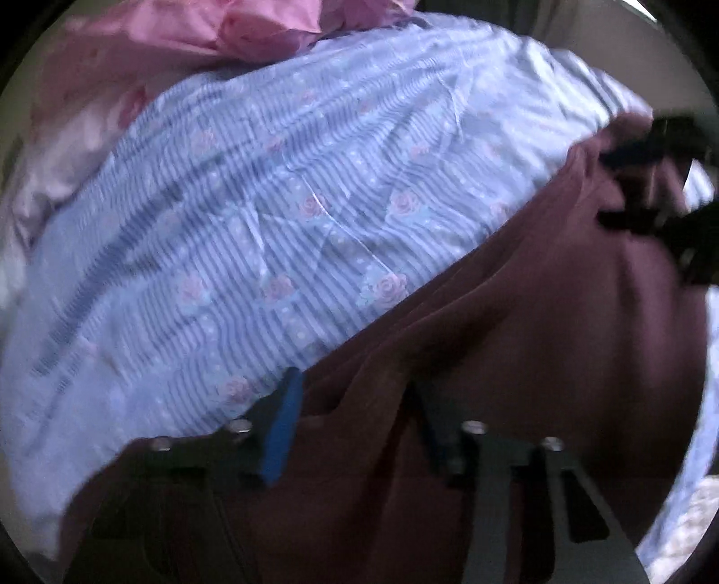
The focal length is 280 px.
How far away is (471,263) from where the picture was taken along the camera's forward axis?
0.146 metres

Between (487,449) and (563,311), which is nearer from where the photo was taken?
(487,449)

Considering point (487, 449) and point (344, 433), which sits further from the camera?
point (344, 433)

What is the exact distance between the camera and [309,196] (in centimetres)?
18.6

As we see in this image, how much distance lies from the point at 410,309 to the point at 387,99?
0.220 meters

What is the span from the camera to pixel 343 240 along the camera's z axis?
17.2cm

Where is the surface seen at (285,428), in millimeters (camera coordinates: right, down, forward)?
(-23, 40, 81)

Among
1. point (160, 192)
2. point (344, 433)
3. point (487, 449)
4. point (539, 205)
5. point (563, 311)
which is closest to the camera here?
point (487, 449)

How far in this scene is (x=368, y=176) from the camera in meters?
0.190

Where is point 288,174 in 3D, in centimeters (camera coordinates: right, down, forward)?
(-5.2, -10.0, 19.2)

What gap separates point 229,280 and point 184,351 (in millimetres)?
58

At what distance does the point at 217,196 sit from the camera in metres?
0.185

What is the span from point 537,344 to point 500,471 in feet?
0.309

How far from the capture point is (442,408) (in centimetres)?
8.4

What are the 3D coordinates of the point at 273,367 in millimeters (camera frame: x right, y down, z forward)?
(-46, 35, 147)

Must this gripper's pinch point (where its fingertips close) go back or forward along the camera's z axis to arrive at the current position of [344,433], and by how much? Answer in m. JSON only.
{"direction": "back", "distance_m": 0.037}

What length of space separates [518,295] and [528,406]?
0.194 ft

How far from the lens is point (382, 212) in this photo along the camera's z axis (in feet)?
0.585

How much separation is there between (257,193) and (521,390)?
0.707 feet

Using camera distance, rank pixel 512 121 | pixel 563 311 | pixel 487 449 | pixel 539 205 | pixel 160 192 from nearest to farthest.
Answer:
1. pixel 487 449
2. pixel 563 311
3. pixel 539 205
4. pixel 160 192
5. pixel 512 121

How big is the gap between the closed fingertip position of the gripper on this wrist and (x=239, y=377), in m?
0.070

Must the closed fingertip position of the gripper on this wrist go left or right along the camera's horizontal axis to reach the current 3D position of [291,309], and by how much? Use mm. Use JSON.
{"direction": "left", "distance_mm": 37}

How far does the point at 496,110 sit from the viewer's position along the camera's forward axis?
209 mm

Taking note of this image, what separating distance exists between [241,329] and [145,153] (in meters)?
0.229

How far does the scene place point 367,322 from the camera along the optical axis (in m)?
0.148

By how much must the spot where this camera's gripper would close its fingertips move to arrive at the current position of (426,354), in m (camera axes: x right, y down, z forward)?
(0.031, -0.013, -0.015)
